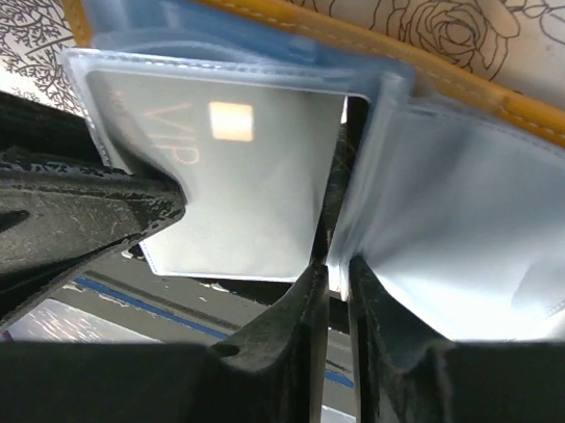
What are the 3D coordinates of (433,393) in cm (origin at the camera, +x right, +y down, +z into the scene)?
(1.2, 1.5, 3.6)

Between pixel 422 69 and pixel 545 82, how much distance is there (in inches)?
0.91

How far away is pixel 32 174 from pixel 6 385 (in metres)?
0.065

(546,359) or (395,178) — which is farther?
(395,178)

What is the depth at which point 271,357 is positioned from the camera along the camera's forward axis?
7.2 cm

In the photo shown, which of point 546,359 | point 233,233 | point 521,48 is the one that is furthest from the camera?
point 233,233

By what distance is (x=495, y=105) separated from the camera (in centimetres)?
8.3

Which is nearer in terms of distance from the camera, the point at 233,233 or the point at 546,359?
the point at 546,359

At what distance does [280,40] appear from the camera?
0.294 feet

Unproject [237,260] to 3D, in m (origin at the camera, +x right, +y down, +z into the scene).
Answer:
(-0.014, 0.016, 0.148)

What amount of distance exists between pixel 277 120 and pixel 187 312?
0.188 metres

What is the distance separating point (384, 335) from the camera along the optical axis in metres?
0.081

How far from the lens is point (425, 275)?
13.1 centimetres

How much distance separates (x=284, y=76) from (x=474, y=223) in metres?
0.058

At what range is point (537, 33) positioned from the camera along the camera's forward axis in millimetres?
73

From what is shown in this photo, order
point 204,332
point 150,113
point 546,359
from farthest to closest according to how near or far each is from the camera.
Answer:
point 204,332 → point 150,113 → point 546,359

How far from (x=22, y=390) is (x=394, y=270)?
115mm

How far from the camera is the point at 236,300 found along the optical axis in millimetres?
223

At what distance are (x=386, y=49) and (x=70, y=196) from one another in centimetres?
7.1

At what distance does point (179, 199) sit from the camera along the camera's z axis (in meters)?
0.118

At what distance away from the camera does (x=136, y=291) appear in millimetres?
273

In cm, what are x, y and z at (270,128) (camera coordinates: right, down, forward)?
(-0.3, -1.9, 10.3)

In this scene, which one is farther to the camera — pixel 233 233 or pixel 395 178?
pixel 233 233
